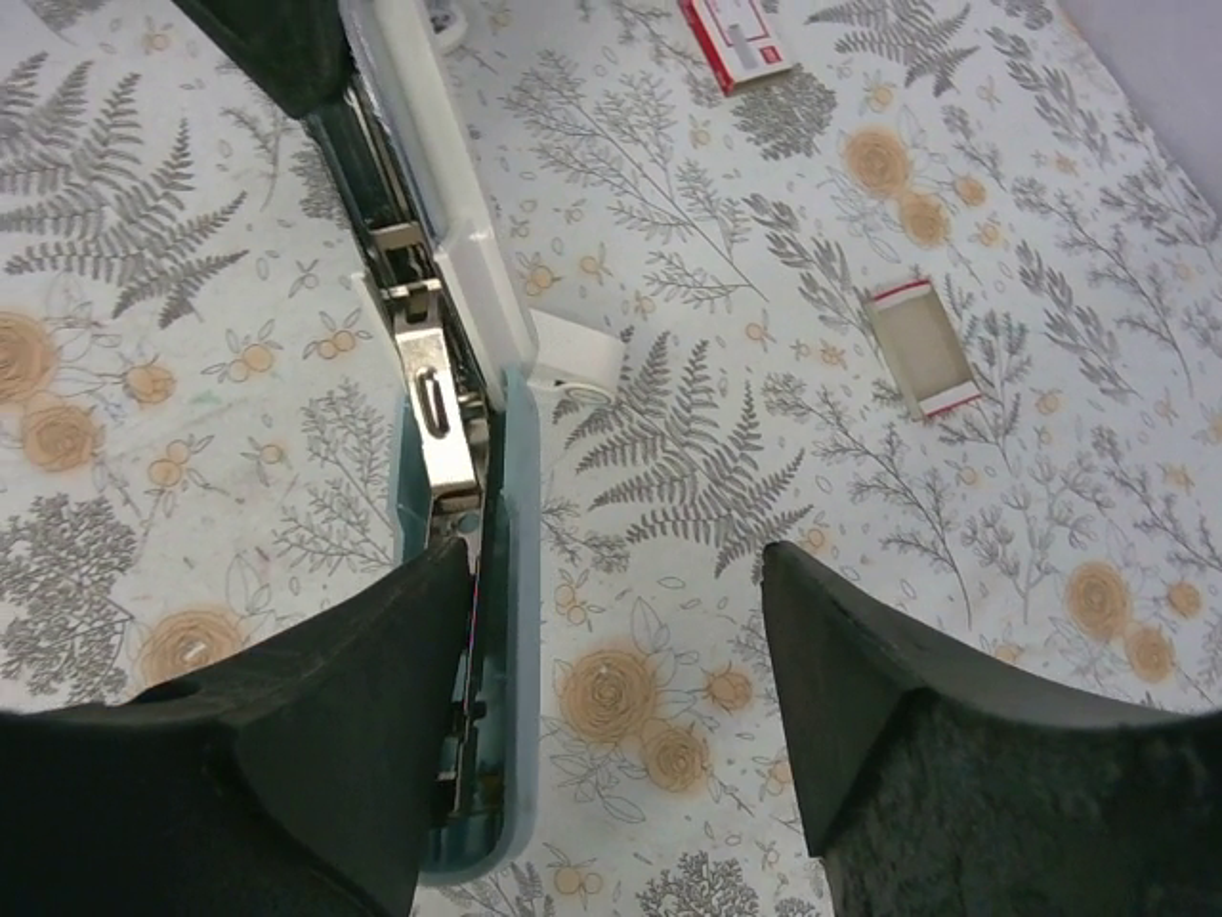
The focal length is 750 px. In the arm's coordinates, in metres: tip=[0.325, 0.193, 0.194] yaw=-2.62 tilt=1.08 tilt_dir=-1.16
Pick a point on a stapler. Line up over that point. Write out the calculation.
Stapler: at (350, 67)
Where the gripper would land: (532, 591)
Offset right in the picture ≈ -0.051 m
Offset up in the picture ≈ 0.079 m
Picture right, in the arm's axes = (cos(yaw), sin(yaw)) = (cos(-2.62), sin(-2.62)) = (-0.867, -0.498)
Picture up, in the arm's axes = (-sin(yaw), cos(yaw)) = (0.498, -0.867)
Move = offset right · picture right + offset up · picture up = -0.051 · (-0.867, -0.498) + 0.079 · (0.498, -0.867) = (0.084, -0.043) m
Goal = tip + move = (0.325, 0.193) + (0.084, -0.043) = (0.409, 0.150) m
Distance to move = √(0.084² + (-0.043)²) = 0.094 m
Already lined up (within 0.02 m)? 0.094 ≥ 0.02, so no
